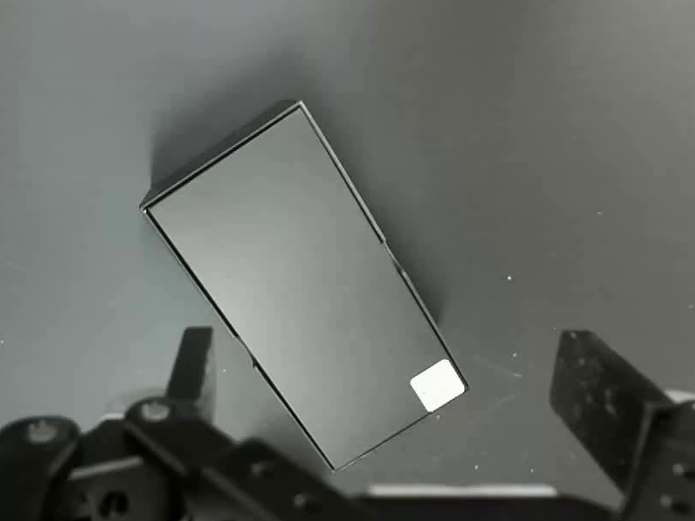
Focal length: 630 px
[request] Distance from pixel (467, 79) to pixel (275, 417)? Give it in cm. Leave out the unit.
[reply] 26.4
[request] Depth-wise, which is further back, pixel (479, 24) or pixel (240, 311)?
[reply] pixel (479, 24)
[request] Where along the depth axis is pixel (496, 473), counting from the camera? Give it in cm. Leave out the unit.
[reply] 50.5
